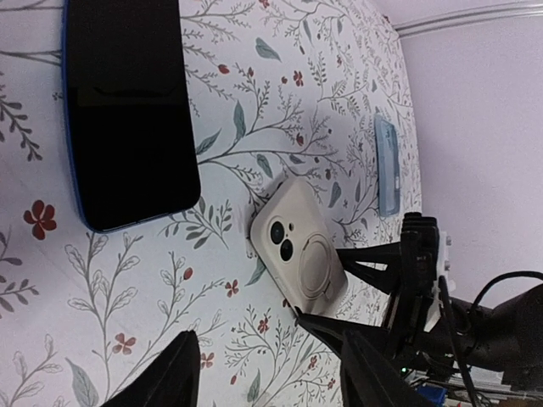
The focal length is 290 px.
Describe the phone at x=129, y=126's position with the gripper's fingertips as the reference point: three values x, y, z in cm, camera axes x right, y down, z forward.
(-7.1, -8.9, 3.8)
